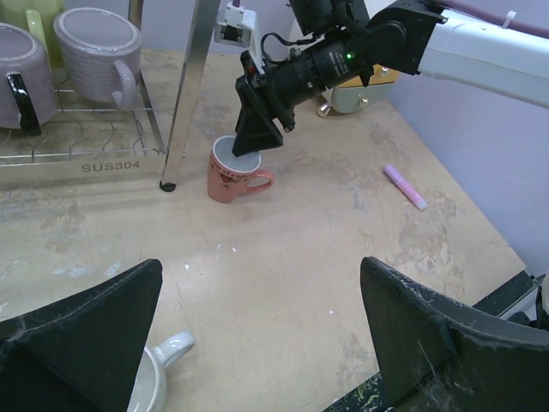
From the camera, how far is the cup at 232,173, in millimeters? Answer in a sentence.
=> The z-distance from the camera to the cup at 232,173 is 445 millimeters.
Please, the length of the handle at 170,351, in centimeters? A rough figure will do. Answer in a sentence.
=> The true length of the handle at 170,351, not its pixel size, is 4 centimeters.
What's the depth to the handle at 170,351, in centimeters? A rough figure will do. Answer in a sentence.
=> The handle at 170,351 sits 30 centimeters from the camera.
